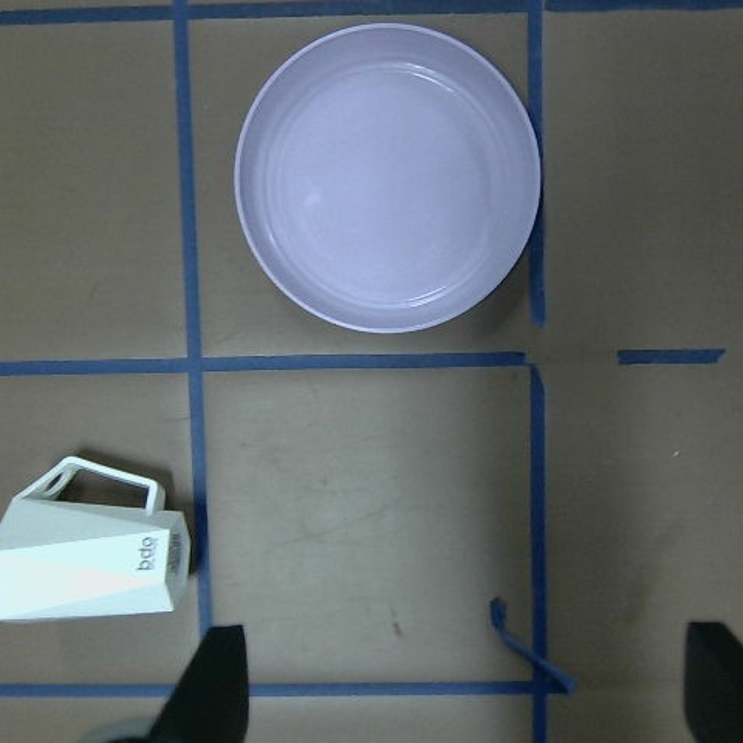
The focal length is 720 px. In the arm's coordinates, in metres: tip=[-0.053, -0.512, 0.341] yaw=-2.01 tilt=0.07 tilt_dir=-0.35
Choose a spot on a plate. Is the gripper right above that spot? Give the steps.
Plate: pixel (387, 163)
Going straight down, the gripper lands at: (439, 435)
Gap right in the picture ≈ -0.031 m
Gap up in the picture ≈ 0.189 m
Picture right, in the arm's axes = (cos(yaw), sin(yaw)) = (cos(-2.01), sin(-2.01)) = (-0.425, -0.905)
Picture up, in the arm's axes = (-sin(yaw), cos(yaw)) = (0.905, -0.425)
Move = gap right · picture right + gap up · picture up = -0.031 · (-0.425, -0.905) + 0.189 · (0.905, -0.425) = (0.184, -0.052) m
Target = tip + move = (-0.053, -0.512) + (0.184, -0.052) = (0.131, -0.564) m
Length of the move = √(0.184² + (-0.052)²) = 0.191 m
Lined up (within 0.02 m)? 0.191 ≥ 0.02, so no
